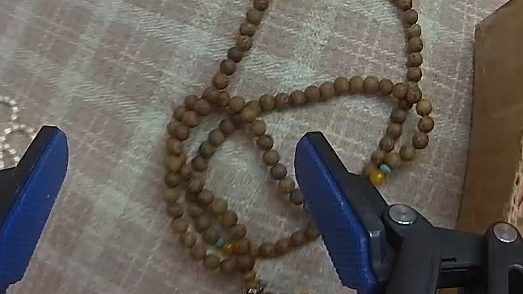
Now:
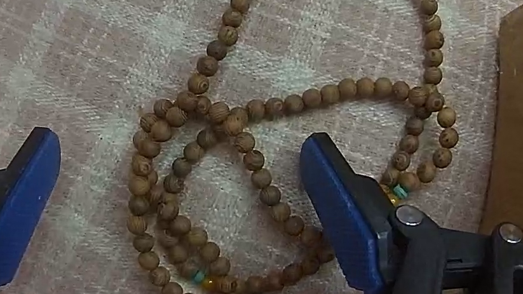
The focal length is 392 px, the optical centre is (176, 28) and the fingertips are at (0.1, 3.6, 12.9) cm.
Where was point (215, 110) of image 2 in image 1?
[234, 102]
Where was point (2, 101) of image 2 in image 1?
[53, 99]
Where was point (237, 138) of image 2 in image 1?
[251, 124]
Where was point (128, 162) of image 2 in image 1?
[162, 147]
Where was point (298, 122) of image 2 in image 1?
[301, 113]
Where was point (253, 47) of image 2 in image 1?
[265, 52]
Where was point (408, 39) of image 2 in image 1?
[393, 45]
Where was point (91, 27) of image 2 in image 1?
[131, 37]
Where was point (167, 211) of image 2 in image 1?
[194, 185]
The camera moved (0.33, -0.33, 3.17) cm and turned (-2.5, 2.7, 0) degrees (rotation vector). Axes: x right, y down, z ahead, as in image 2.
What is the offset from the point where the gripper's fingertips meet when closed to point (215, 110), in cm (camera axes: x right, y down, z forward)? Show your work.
Same point in image 1: (234, 102)
Lens distortion: small
With the camera's turn undone = (234, 102) rotated by (2.5, -2.7, 0) degrees = (215, 84)
Shift in y = 84 − 110 = -26 px
Pixels from centre = 84 − 28 = 56 px
Depth = (focal length × move down − pixels from centre × move ahead) ÷ shift = (392 × (-0.33) − 56 × 3.17) ÷ (-26) = (-129.36 − 177.52) ÷ (-26) = -306.88 ÷ (-26) = 11.8 cm
Right of the camera = (x − centre x) × depth ÷ focal length = (215 − 176) × 11.8 ÷ 392 = 1.2 cm
Down from the camera = (y − centre y) × depth ÷ focal length = (110 − 28) × 11.8 ÷ 392 = 2.5 cm
From the fingertips = (right, down, depth) − fingertips = (1.2, 2.5, 11.8) − (0.1, 3.6, 12.9) = (1.1, -1.1, -1.1) cm
Between the fingers? maybe
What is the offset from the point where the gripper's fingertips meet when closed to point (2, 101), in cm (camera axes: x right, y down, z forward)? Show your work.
Same point in image 1: (53, 99)
Lens distortion: too large to triangulate
Depth by eye ≈ 14.4 cm
Right of the camera ≈ -7.0 cm
Down from the camera ≈ 2.9 cm
From the fingertips = (right, down, depth) − fingertips = (-7.0, 2.9, 14.4) − (0.1, 3.6, 12.9) = (-7.1, -0.7, 1.5) cm
Between the fingers? no
